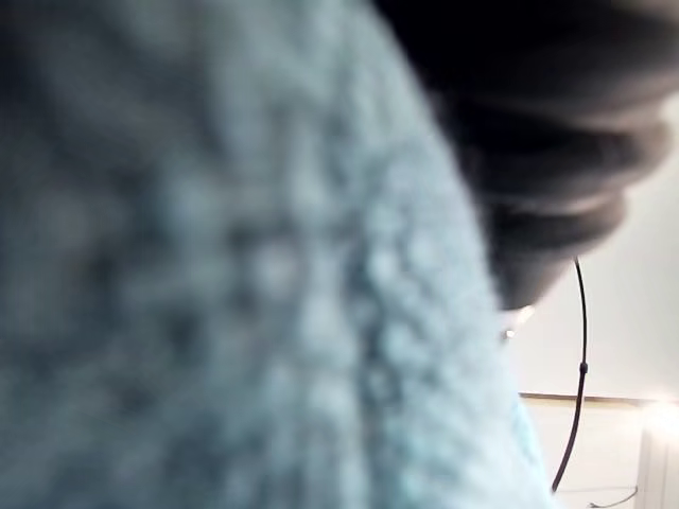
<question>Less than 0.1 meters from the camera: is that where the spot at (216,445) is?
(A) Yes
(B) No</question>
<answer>(A)</answer>
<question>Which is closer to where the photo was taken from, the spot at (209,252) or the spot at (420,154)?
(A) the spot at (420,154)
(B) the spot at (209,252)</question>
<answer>(B)</answer>
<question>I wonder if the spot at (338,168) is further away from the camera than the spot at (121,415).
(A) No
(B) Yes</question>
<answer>(B)</answer>
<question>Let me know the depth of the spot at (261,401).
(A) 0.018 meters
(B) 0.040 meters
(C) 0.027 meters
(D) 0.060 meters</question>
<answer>(D)</answer>
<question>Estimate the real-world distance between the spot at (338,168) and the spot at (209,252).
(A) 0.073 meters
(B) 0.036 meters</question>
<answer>(B)</answer>
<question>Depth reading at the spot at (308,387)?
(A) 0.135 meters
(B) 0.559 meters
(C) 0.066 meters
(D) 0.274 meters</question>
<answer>(C)</answer>
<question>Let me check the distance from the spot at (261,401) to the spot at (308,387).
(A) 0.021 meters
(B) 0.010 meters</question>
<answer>(B)</answer>
